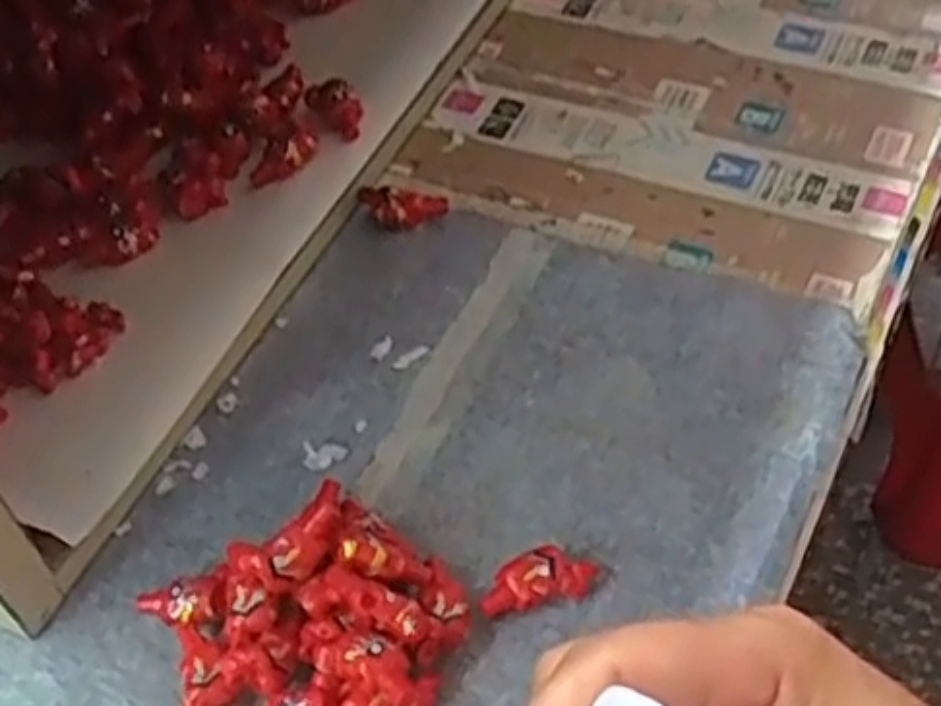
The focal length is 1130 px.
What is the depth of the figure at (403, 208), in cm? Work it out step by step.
Endpoints: (357, 198), (449, 212)
Physical size ≈ 3.8 cm
Size in the image = sqrt((449 - 357)^2 + (212 - 198)^2) = 93 px
Depth = focal length * physical size / size in the image = 1130 * 3.8 / 93 = 46.2 cm
